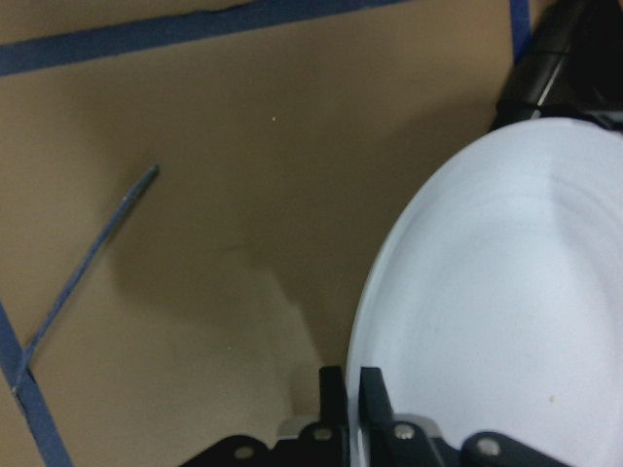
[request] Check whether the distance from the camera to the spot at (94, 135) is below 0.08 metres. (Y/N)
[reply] N
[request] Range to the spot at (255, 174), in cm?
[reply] It's roughly 18.7 centimetres from the lens.
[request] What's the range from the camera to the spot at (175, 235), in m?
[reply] Maybe 0.183 metres.
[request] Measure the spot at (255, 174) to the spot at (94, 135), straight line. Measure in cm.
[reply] ~6.2 centimetres
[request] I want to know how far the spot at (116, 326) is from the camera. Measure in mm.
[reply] That's 185 millimetres.
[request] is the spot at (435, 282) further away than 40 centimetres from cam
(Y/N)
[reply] N
